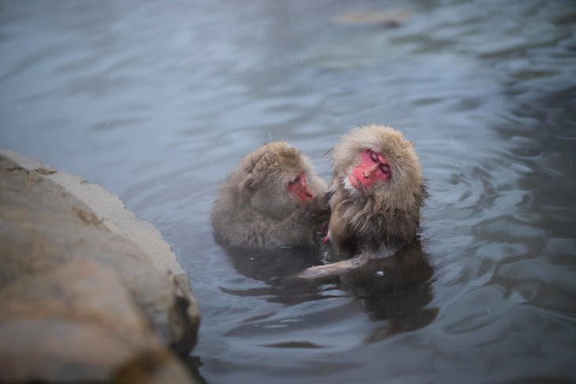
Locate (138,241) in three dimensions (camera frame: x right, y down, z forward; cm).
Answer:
(-91, 30, 357)

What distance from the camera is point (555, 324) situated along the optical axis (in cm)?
314

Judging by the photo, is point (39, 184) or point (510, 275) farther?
point (510, 275)

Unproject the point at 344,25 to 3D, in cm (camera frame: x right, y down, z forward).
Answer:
(106, -310, 1095)

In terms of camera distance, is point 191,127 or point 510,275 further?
point 191,127

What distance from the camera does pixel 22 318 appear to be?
1736mm

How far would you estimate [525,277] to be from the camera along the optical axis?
12.0 feet

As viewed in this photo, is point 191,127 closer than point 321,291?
No

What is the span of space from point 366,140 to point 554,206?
5.75 ft

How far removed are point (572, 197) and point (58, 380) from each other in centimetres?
416

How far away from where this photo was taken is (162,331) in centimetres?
229

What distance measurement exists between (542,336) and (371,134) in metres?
1.55

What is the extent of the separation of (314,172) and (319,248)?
2.48 ft

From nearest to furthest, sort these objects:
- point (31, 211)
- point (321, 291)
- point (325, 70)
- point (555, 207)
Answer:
point (31, 211)
point (321, 291)
point (555, 207)
point (325, 70)

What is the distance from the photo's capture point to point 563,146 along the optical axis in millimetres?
5438

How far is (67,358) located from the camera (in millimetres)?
1566

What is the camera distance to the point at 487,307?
339 cm

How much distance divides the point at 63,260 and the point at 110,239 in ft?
1.79

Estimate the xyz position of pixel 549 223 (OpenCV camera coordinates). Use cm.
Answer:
(190, 23, 427)

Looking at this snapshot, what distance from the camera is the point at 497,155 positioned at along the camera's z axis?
553cm

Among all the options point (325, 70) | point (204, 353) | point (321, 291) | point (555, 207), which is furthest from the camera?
point (325, 70)

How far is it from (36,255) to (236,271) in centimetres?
226

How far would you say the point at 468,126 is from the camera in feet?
20.7
